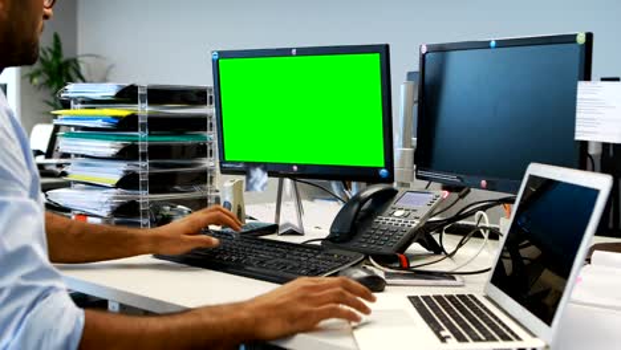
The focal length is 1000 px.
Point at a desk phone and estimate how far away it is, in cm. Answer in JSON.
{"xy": [384, 220], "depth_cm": 231.7}
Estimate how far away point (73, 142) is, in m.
2.780
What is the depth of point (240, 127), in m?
2.553
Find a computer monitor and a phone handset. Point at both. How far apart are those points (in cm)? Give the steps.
Computer monitor: pixel (305, 112), depth ≈ 243.4 cm
Phone handset: pixel (354, 211), depth ≈ 233.6 cm
Offset across the image ≈ 26.5 cm
Depth offset = 243.4 - 233.6 = 9.8 cm
Total distance = √(offset across the image² + depth offset²) = √(26.5² + 9.8²) = 28.3 cm
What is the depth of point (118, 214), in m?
2.663
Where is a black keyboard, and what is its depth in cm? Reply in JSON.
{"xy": [267, 259], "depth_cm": 213.1}
